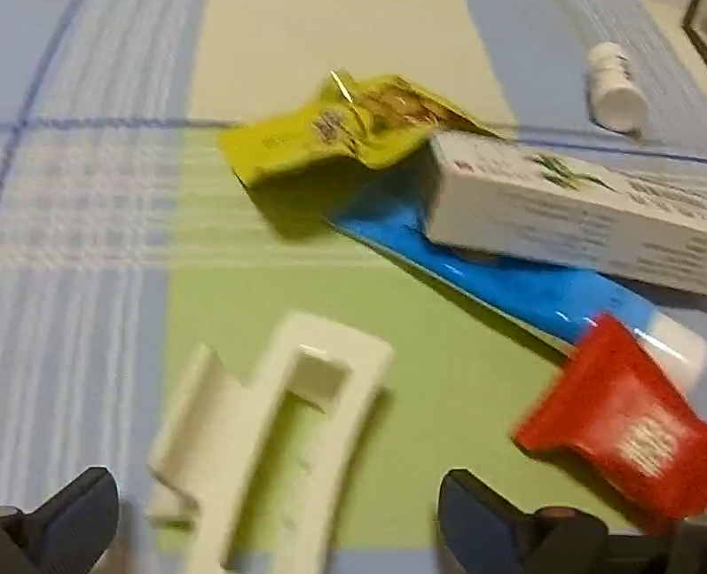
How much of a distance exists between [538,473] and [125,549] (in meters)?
0.12

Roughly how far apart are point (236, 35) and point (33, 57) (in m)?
0.10

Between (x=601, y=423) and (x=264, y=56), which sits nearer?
(x=601, y=423)

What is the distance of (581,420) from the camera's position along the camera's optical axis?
0.597ft

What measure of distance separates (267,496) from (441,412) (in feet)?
0.19

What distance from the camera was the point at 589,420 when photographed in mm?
181

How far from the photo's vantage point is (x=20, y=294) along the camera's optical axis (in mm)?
201

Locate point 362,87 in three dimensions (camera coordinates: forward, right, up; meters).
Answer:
(0.268, 0.005, 0.083)

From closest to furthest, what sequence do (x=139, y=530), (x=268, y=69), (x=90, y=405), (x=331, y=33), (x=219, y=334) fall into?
1. (x=139, y=530)
2. (x=90, y=405)
3. (x=219, y=334)
4. (x=268, y=69)
5. (x=331, y=33)

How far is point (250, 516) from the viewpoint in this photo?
167 mm

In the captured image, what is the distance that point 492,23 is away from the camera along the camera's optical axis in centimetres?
35.1

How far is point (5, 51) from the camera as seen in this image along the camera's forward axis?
0.28 meters

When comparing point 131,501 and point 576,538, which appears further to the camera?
point 131,501

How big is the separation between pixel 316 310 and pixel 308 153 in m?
0.06

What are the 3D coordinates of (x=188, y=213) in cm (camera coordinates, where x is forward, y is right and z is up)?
(23.3, -5.9, 2.7)

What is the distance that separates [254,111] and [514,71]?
0.457 ft

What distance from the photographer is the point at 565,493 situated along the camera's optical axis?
186 millimetres

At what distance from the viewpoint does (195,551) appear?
148 millimetres

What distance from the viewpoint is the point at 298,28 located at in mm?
318

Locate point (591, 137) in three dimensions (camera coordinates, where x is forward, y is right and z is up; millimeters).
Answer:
(298, 114, 71)

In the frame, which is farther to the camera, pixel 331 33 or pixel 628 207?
pixel 331 33

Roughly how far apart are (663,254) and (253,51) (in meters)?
0.20

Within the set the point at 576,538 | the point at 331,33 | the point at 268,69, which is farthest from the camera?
the point at 331,33
